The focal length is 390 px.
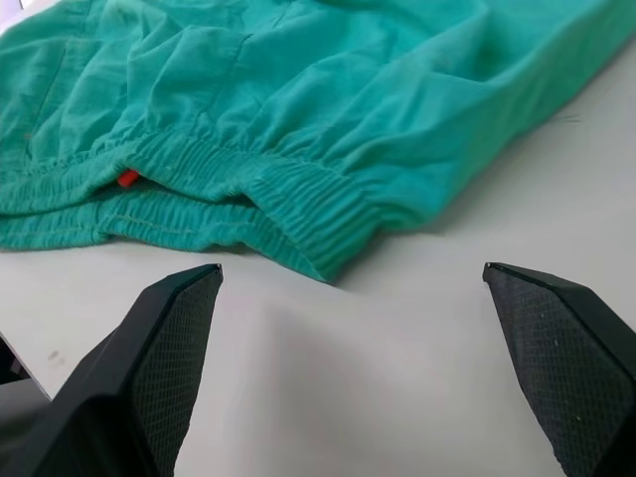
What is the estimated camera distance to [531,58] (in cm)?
11.5

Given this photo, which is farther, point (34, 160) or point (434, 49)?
point (34, 160)

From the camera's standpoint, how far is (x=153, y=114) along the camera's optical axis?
6.45 inches

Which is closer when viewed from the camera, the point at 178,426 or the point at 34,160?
the point at 178,426

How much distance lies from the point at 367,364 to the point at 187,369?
0.05 m

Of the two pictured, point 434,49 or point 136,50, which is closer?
point 434,49

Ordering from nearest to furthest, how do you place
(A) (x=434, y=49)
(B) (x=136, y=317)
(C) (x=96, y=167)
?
(B) (x=136, y=317)
(A) (x=434, y=49)
(C) (x=96, y=167)

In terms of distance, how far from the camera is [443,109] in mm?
111

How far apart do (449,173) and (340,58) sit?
2.58 inches

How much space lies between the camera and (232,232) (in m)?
0.13

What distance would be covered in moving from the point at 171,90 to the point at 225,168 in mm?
55

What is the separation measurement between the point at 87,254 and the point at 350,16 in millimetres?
154

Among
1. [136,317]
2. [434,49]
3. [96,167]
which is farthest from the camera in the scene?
[96,167]

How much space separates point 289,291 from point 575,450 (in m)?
0.08

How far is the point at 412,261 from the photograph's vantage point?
0.389ft

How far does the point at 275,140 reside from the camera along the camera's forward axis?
13.7cm

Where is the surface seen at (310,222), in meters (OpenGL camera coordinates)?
(-0.001, 0.005, -0.115)

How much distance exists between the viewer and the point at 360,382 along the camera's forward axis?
10.7cm

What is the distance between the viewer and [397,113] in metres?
0.12

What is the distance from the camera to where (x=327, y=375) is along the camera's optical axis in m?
0.11

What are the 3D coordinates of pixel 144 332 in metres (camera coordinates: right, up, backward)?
(-0.028, -0.015, -0.064)

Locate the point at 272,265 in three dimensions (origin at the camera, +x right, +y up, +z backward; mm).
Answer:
(-13, -9, -132)

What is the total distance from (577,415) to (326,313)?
0.217 feet
